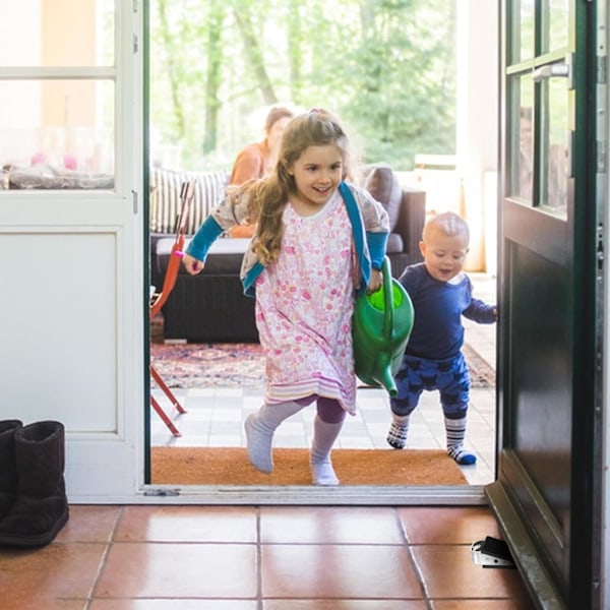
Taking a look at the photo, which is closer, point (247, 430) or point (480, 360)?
point (247, 430)

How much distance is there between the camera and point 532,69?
10.7 feet

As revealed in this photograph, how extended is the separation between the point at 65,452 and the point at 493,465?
1.49 meters

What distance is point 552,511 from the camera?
294 centimetres

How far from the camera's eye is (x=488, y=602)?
9.87ft

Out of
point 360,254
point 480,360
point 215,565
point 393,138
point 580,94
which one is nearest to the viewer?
point 580,94

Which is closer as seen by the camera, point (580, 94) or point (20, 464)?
point (580, 94)

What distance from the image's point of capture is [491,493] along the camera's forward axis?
12.0ft

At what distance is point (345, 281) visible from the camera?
3.90 m

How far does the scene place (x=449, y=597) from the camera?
304 cm

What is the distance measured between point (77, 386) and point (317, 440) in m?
0.80

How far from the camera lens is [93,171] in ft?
12.1

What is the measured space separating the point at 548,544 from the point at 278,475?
1389 mm

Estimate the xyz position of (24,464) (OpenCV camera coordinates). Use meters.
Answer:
(-0.74, 0.42, 3.38)

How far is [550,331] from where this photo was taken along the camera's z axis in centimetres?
295

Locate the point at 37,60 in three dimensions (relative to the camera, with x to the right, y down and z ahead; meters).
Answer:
(-0.77, -0.70, 3.66)

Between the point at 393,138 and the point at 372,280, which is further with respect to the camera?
the point at 393,138

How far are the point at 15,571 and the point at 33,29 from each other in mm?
1540

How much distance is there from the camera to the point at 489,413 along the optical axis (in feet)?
17.1

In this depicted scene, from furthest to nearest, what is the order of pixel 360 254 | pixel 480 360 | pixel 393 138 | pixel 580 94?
1. pixel 393 138
2. pixel 480 360
3. pixel 360 254
4. pixel 580 94

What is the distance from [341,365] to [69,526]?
3.15 ft

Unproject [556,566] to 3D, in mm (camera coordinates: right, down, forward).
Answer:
(560, 583, 2838)

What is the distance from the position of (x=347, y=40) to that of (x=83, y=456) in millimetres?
7979
